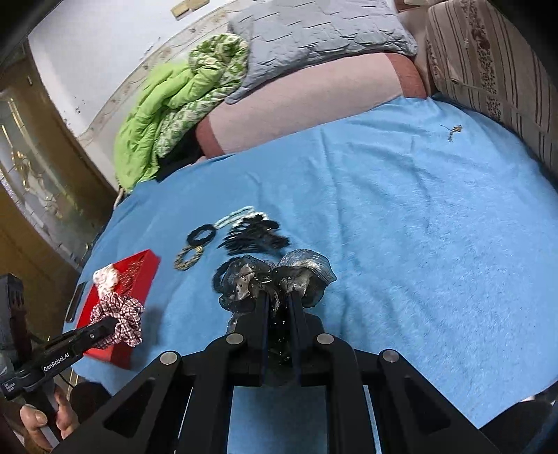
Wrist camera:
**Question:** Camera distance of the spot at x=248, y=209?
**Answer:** About 382 mm

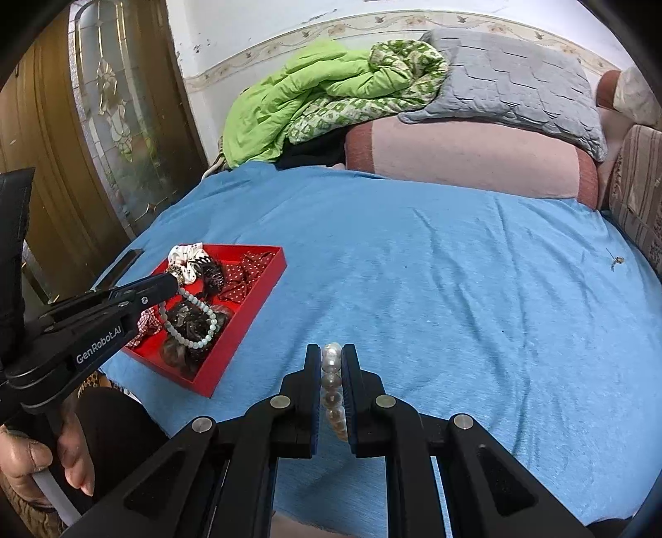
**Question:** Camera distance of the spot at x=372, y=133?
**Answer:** About 613 mm

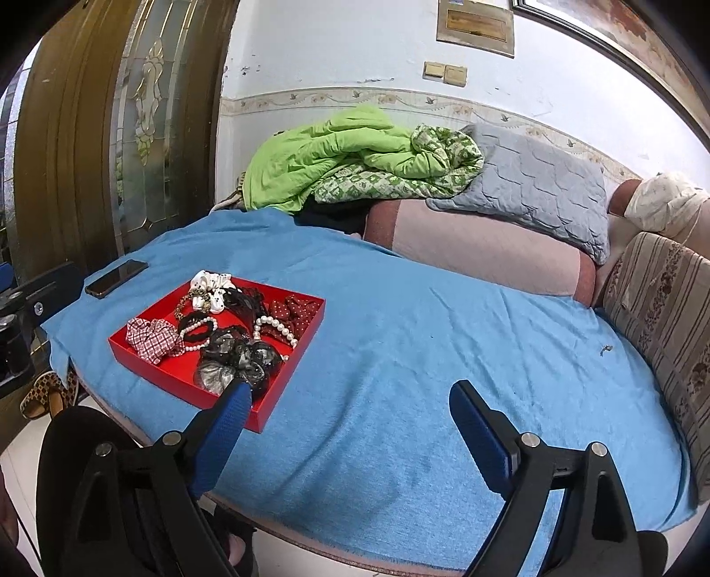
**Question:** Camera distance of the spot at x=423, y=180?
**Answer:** About 744 mm

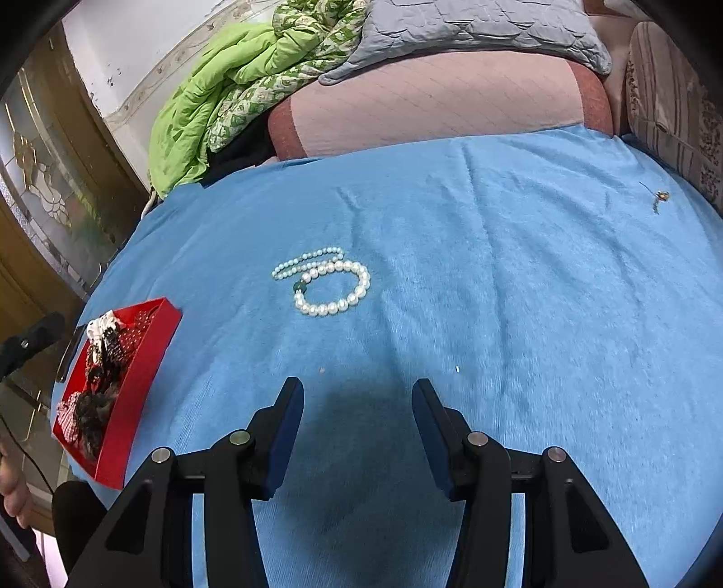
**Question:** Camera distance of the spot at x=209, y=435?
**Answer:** About 184 mm

